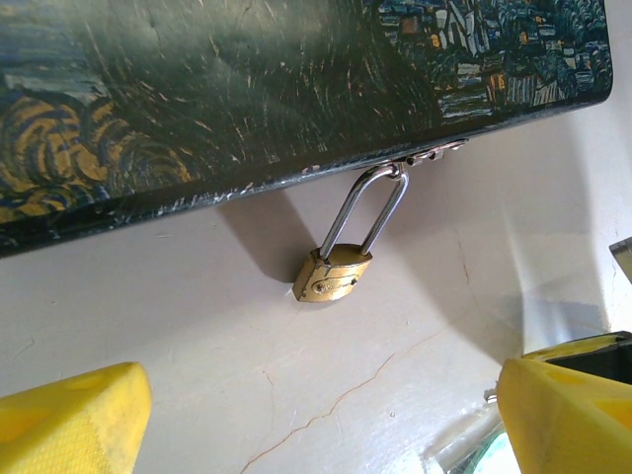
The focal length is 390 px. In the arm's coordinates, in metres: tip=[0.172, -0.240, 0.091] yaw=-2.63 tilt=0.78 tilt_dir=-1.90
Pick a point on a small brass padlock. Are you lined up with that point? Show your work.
Small brass padlock: at (333, 275)
Going straight down, the gripper lands at: (210, 331)
Gap right in the image: about 0.044 m
Gap up in the image: about 0.021 m
Image right, in the arm's axes = (cos(yaw), sin(yaw)) = (cos(-2.63), sin(-2.63)) = (-0.872, -0.490)
Image up, in the arm's axes = (-sin(yaw), cos(yaw)) = (0.490, -0.872)
Move = gap right * image right + gap up * image up = 0.044 * (-0.872, -0.490) + 0.021 * (0.490, -0.872) = (-0.028, -0.040) m
Target = tip + move = (0.172, -0.240) + (-0.028, -0.040) = (0.144, -0.280) m
Distance to move = sqrt((-0.028)^2 + (-0.040)^2) = 0.049 m
Lined up (within 0.02 m)? 0.049 >= 0.02, so no
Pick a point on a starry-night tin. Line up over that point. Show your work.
Starry-night tin: at (247, 89)
Going straight down, the gripper lands at: (210, 331)
Gap right in the image: about -0.023 m, after correcting for the viewing angle (in raw pixels, the point is right of the landing spot)
Gap up in the image: about 0.062 m
Image right, in the arm's axes = (cos(yaw), sin(yaw)) = (cos(-2.63), sin(-2.63)) = (-0.872, -0.490)
Image up, in the arm's axes = (-sin(yaw), cos(yaw)) = (0.490, -0.872)
Move = gap right * image right + gap up * image up = -0.023 * (-0.872, -0.490) + 0.062 * (0.490, -0.872) = (0.050, -0.043) m
Target = tip + move = (0.172, -0.240) + (0.050, -0.043) = (0.222, -0.283) m
Distance to move = sqrt(0.050^2 + (-0.043)^2) = 0.066 m
Lined up before the move (within 0.02 m)? 0.066 >= 0.02, so no
